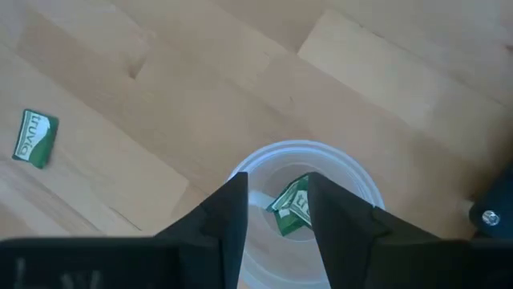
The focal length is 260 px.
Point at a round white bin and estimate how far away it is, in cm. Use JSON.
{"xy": [282, 261], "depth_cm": 21.9}
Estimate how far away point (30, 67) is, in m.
0.260
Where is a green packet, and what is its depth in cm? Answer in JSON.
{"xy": [40, 124], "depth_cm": 26.0}
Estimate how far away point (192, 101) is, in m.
0.230
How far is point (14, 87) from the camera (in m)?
0.264
